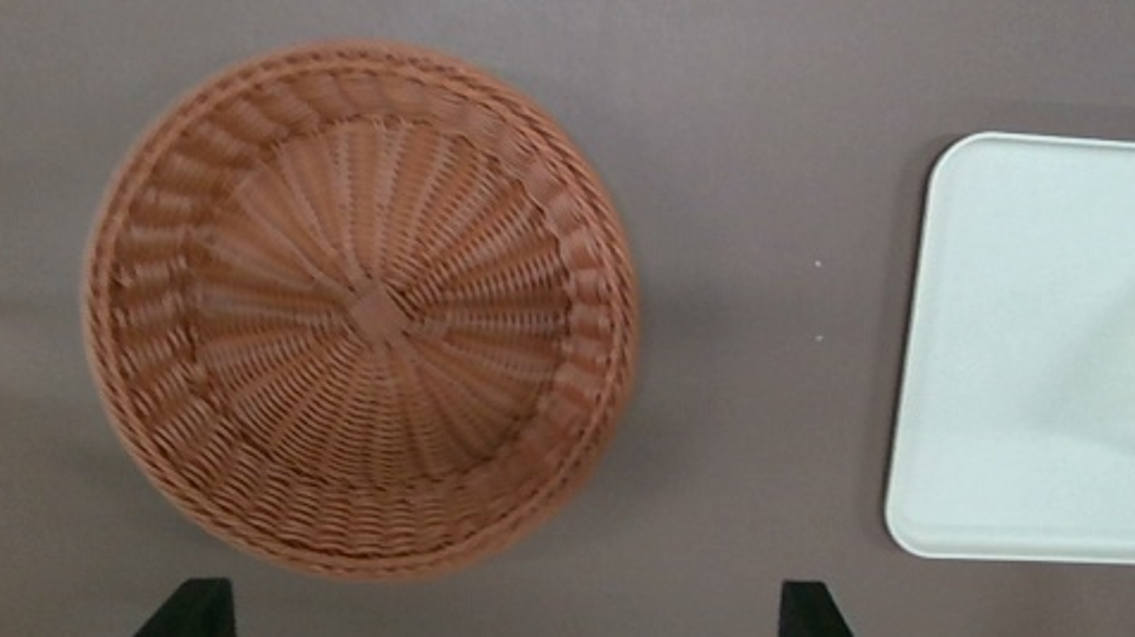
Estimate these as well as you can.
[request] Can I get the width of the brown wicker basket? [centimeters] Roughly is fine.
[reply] roughly 29cm
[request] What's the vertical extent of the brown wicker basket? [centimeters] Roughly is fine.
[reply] roughly 6cm
